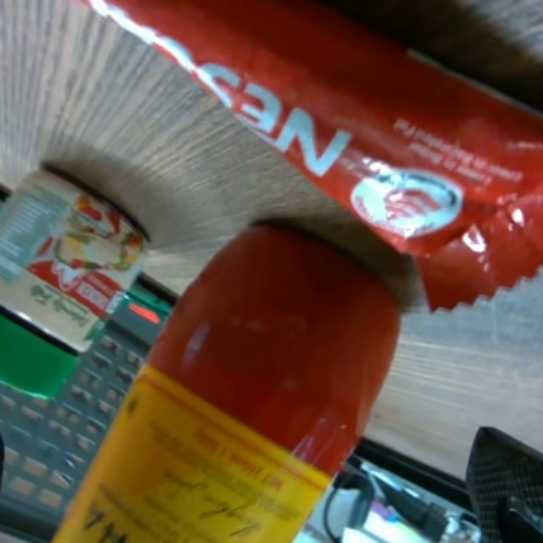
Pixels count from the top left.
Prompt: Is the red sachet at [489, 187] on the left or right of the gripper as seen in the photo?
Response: Easy: right.

